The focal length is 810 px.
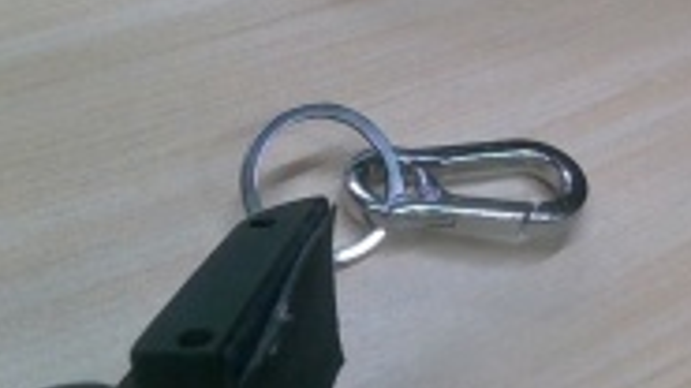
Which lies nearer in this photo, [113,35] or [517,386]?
[517,386]

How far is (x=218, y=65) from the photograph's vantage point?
0.565 feet

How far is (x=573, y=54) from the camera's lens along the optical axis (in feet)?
0.608

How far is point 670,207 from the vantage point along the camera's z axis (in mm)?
167

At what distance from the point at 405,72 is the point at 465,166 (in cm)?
2.7

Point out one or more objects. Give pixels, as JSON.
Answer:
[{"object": "key ring", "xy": [420, 188]}]

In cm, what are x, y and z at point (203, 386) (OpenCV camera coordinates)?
(-1.1, 1.6, 7.1)

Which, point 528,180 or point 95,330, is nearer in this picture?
point 95,330

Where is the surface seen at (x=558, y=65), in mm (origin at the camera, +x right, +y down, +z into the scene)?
(50, -30, 183)

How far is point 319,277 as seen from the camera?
9.8cm

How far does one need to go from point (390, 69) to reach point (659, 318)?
0.253ft

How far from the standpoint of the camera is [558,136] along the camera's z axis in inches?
6.83

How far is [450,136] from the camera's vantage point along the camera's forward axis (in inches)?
6.70

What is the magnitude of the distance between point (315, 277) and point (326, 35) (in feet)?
0.311

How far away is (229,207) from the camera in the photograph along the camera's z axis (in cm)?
15.7

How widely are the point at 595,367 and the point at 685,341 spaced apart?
0.021 m

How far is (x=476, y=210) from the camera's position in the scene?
0.157 meters
